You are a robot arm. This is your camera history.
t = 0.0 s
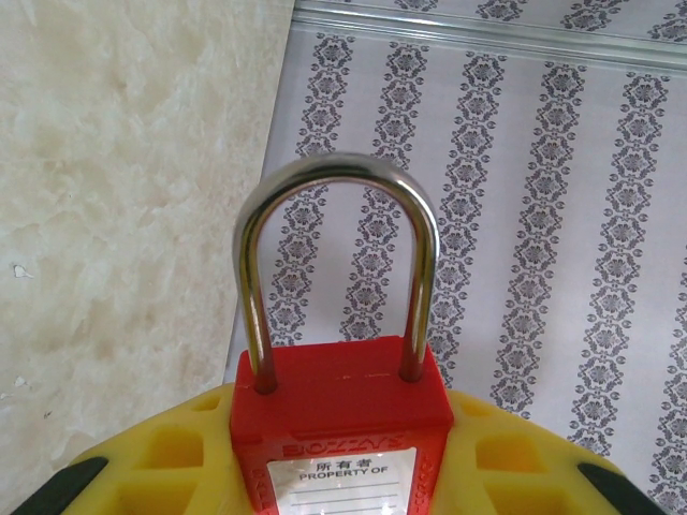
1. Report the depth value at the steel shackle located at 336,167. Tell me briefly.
Roughly 0.061 metres.
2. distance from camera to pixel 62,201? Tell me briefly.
About 0.277 metres.
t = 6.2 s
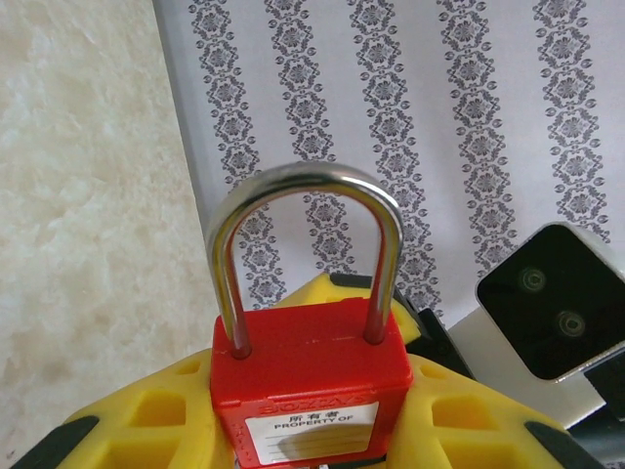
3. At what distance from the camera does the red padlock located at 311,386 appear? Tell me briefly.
Depth: 0.070 metres.
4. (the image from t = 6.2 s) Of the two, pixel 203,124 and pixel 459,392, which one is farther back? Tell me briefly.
Pixel 203,124 lies farther out.
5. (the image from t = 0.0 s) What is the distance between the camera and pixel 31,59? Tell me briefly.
It's 0.236 metres away.
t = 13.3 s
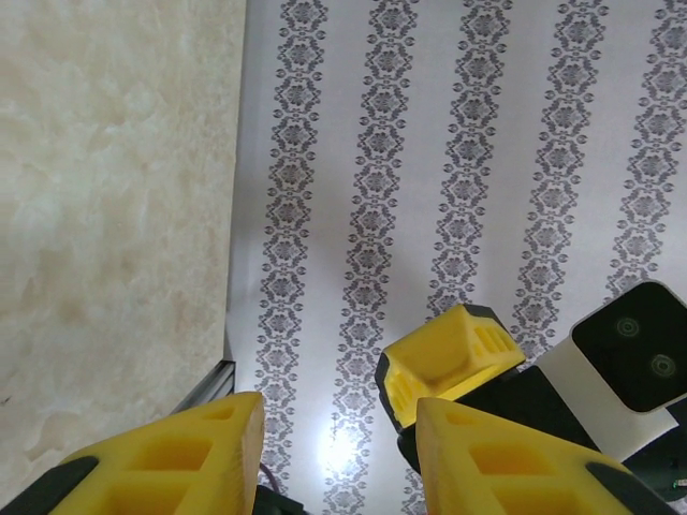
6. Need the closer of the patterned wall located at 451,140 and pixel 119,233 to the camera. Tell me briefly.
That's pixel 119,233.
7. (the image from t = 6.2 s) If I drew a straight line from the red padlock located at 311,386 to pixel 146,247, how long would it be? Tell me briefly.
I get 0.464 metres.
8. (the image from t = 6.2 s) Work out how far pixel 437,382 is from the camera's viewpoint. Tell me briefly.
About 0.076 metres.
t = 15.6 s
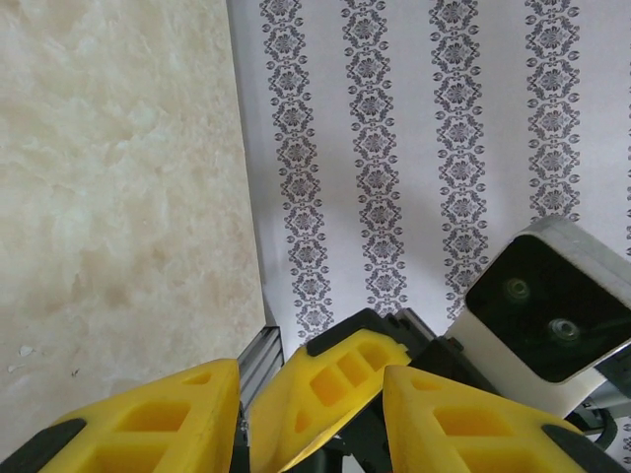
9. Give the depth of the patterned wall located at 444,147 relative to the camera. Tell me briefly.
Roughly 0.620 metres from the viewpoint.
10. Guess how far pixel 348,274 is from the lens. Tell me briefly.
It's roughly 0.686 metres from the lens.
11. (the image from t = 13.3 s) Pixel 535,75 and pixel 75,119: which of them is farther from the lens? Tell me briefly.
Pixel 535,75 sits farther back.
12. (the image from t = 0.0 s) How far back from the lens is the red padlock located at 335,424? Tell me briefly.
Depth: 0.073 metres.
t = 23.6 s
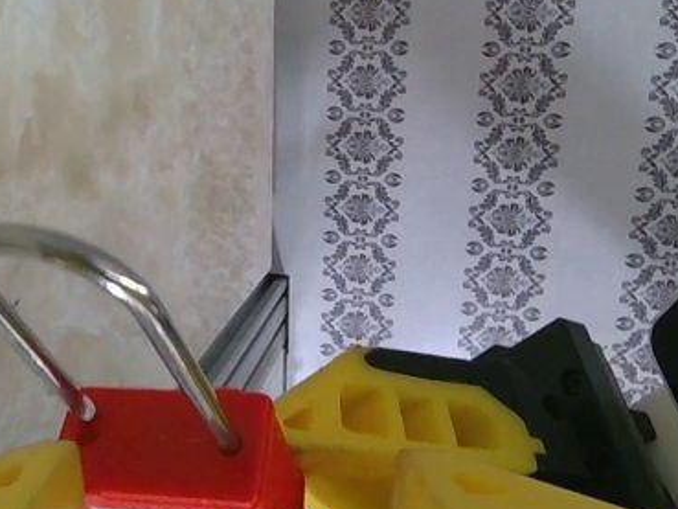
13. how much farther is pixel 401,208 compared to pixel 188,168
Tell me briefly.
Depth difference is 0.267 metres.
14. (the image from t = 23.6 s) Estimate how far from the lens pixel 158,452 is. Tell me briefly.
The depth is 0.120 metres.
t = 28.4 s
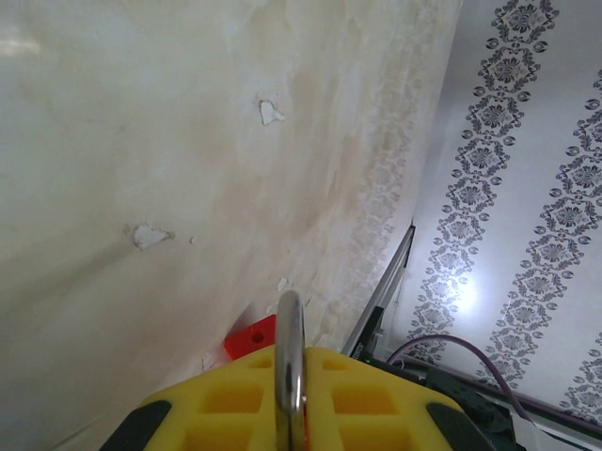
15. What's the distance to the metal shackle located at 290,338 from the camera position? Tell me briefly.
Roughly 0.071 metres from the viewpoint.
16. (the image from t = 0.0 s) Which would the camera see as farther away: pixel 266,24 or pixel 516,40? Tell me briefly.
Pixel 516,40 is deeper.
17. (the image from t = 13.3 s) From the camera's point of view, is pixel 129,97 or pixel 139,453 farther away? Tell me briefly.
I'd go with pixel 129,97.
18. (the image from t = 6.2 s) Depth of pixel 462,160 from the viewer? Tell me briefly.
0.623 metres from the camera.
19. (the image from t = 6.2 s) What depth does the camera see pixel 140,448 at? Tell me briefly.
It's roughly 0.056 metres from the lens.
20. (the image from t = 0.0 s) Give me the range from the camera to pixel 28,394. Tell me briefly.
I'd say 0.275 metres.
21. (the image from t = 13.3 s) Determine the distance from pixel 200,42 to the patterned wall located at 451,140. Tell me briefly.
approx 0.375 metres
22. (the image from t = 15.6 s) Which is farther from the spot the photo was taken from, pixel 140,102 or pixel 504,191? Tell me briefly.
I'd go with pixel 504,191.
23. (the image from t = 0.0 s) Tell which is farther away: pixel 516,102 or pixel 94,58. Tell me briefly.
Pixel 516,102, I'd say.
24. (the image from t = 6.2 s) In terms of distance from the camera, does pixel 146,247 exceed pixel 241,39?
no
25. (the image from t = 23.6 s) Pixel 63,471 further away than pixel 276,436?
no
